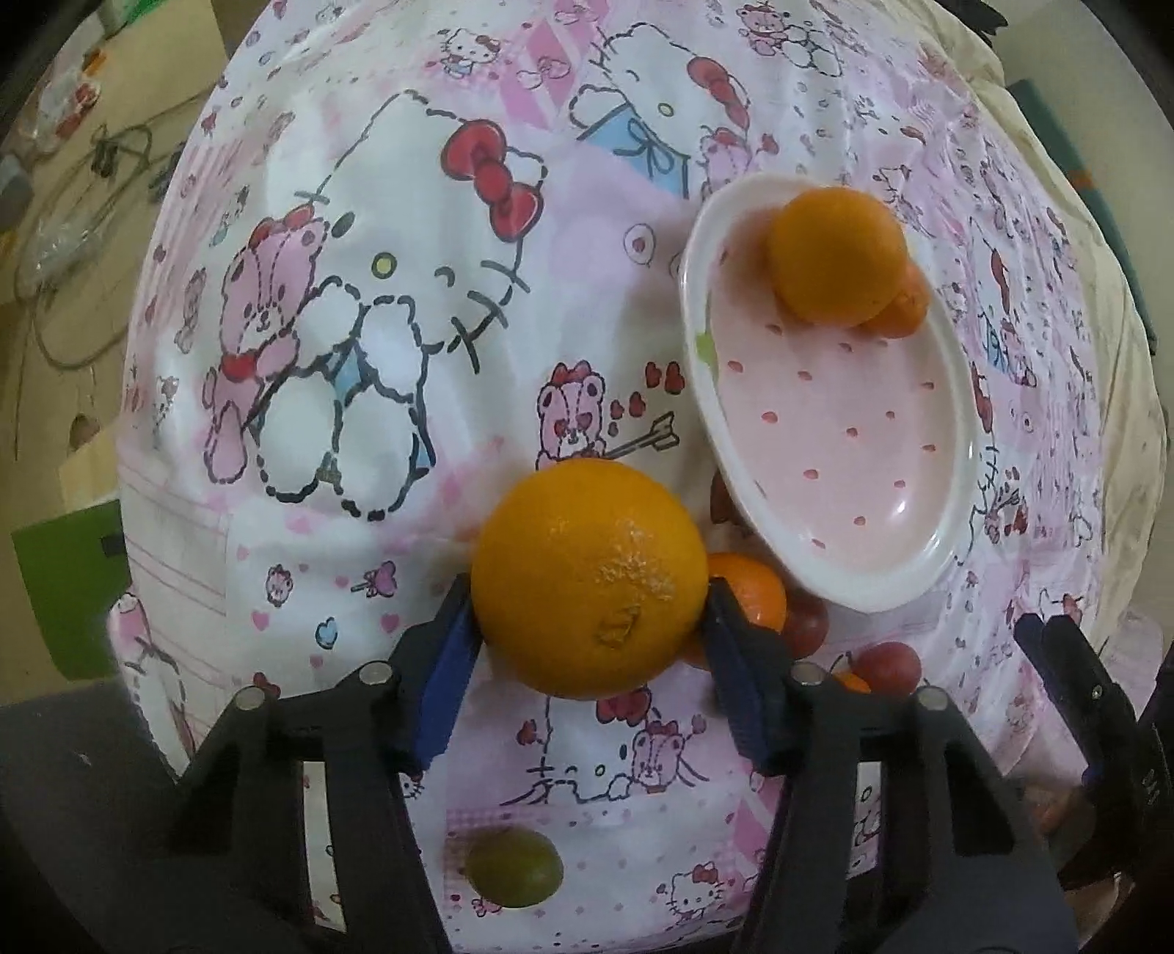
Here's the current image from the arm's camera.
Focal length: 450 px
Operator: How much jaw opening does the large orange require in millimetres?
Robot: Somewhere near 56 mm.
Operator: Which one is less deep in the scene, the pink plate or the smaller mandarin at pixel (x=757, y=587)?
Robot: The smaller mandarin is closer.
Operator: From the camera's point of view, which is nearer: the Hello Kitty bedspread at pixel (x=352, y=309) or the small mandarin at pixel (x=908, y=309)?
Robot: The Hello Kitty bedspread sits closer.
Operator: The large orange — depth in millimetres?
Robot: Roughly 92 mm.
